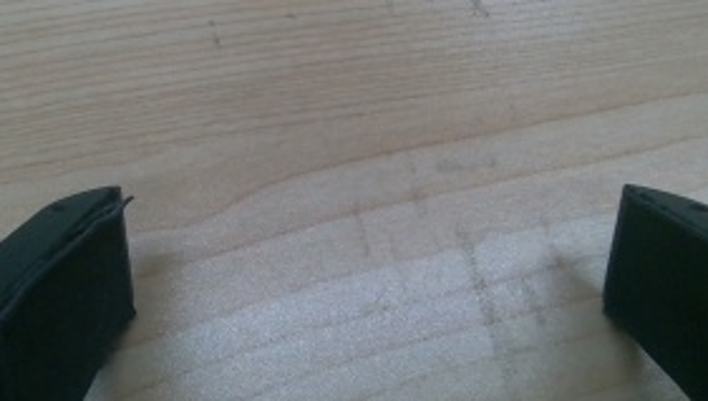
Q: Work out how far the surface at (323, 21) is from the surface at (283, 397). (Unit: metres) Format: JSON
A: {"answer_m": 0.086}
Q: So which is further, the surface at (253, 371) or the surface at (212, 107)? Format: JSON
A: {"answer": "surface at (212, 107)"}
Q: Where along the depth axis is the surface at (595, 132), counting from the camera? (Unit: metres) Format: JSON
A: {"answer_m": 0.122}
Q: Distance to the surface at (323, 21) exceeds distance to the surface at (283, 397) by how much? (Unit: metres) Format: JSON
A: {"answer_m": 0.037}
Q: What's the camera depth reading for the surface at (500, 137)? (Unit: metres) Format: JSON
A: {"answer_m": 0.120}
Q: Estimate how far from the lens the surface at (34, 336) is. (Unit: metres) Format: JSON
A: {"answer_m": 0.060}
